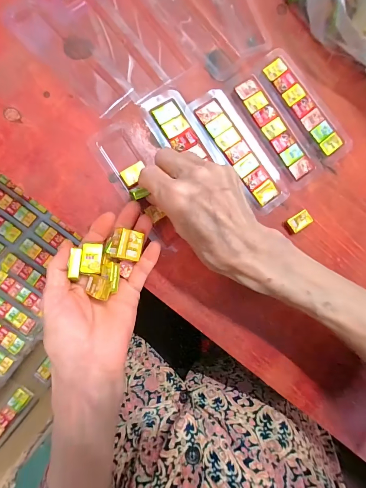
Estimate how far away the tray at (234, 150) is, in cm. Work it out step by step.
Edge pixels: (203, 96), (278, 205)
Real size ~ 13.9 cm
Apparent size = sqrt((278 - 203)**2 + (205 - 96)**2) = 132 px
Focal length ~ 280 px
Distance = focal length * real size / apparent size = 280 * 13.9 / 132 = 29.5 cm
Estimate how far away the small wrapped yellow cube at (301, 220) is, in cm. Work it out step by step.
Edge pixels: (289, 228), (310, 214)
Real size ~ 2.6 cm
Apparent size = sqrt((310 - 289)**2 + (228 - 214)**2) = 25 px
Distance = focal length * real size / apparent size = 280 * 2.6 / 25 = 29.1 cm
